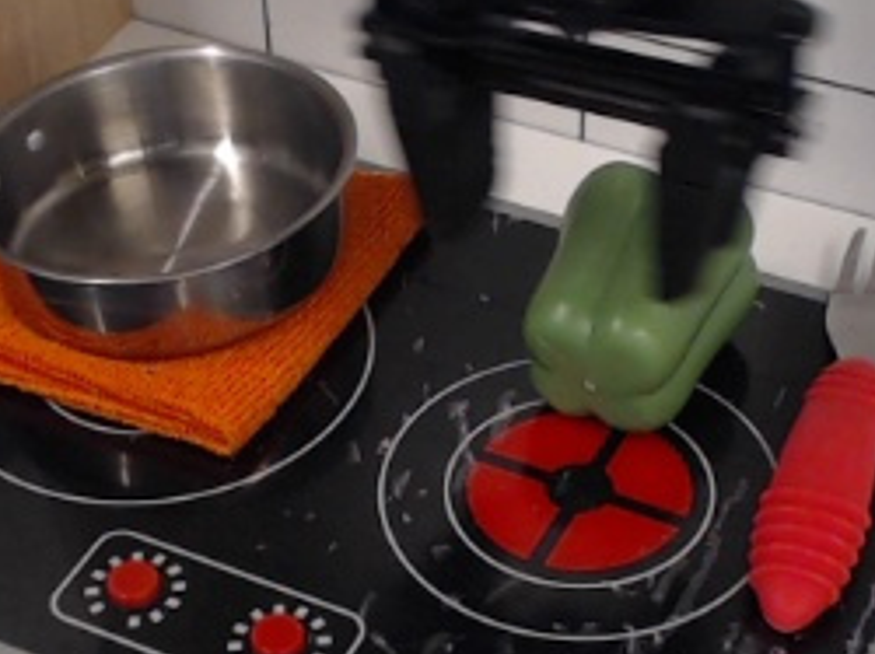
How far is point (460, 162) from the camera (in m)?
0.474
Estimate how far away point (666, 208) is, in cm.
44.0
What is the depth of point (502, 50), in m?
0.445
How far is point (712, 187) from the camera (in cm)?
43.1
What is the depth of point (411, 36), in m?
0.443
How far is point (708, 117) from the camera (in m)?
0.421
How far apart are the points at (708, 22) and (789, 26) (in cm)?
1.6
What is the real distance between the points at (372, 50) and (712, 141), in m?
0.083
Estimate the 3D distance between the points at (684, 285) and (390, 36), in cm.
8.1
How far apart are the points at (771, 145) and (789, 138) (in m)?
0.004
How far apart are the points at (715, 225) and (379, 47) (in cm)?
8.0
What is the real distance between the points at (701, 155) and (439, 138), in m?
0.063
